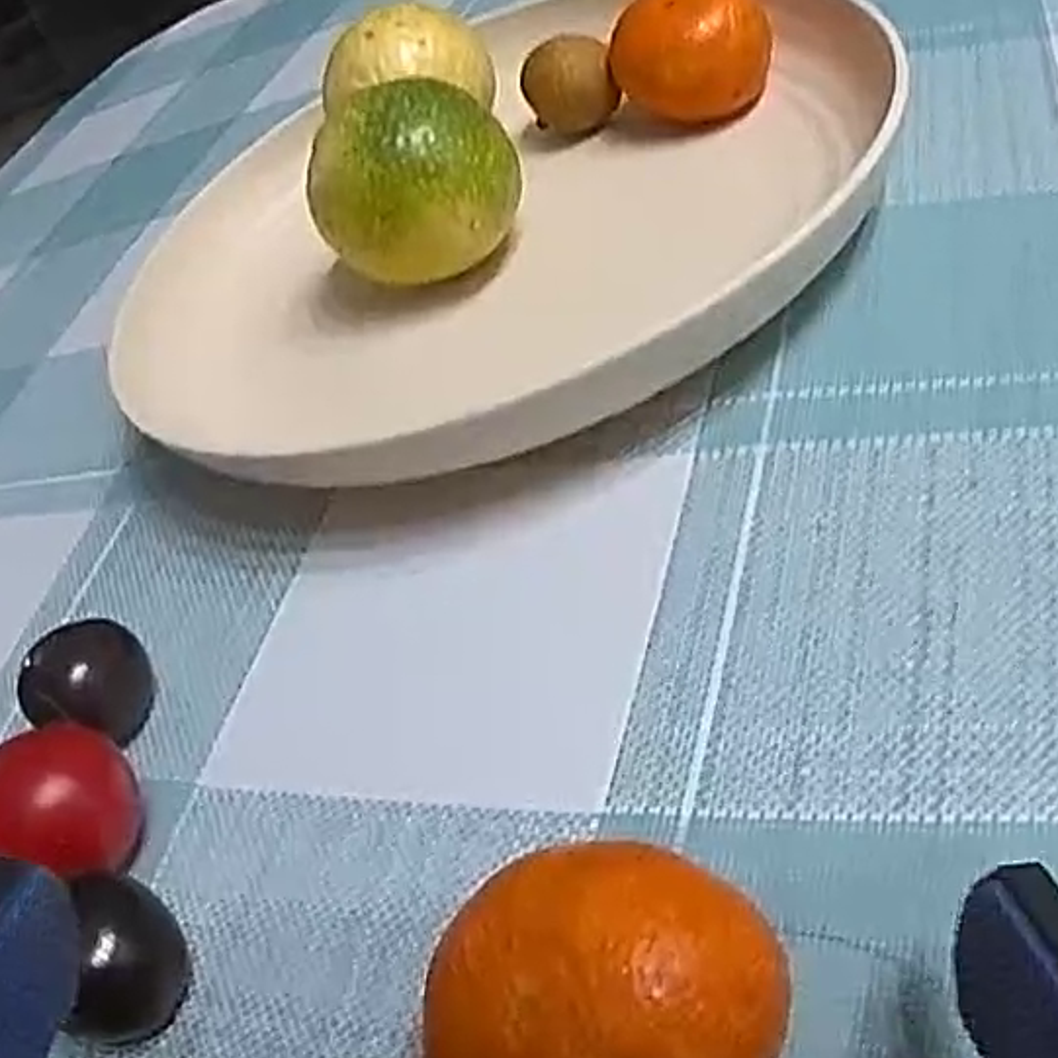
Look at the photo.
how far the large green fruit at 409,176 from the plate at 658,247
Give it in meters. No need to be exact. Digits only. 0.06
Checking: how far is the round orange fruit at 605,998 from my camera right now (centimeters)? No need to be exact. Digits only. 12
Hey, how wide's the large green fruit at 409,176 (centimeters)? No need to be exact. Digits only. 5
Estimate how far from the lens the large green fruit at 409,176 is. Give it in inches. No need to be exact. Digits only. 10
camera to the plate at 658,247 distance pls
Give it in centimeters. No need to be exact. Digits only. 27
